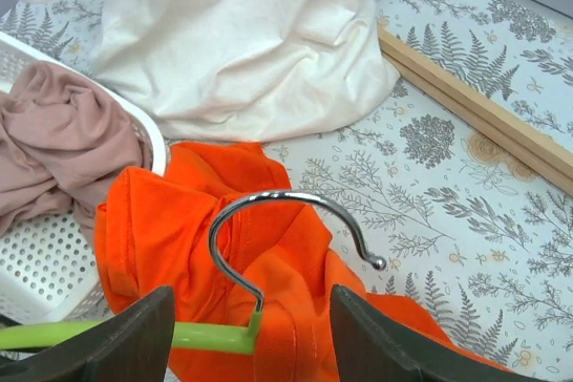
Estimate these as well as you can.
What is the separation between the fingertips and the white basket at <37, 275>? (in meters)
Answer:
0.365
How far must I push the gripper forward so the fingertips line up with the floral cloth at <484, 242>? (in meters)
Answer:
0.179
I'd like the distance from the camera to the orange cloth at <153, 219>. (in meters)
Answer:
0.326
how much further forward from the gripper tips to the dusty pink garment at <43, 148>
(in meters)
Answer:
0.233
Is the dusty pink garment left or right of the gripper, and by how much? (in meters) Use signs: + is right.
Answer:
-0.199
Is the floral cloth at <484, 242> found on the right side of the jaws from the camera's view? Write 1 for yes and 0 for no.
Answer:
1
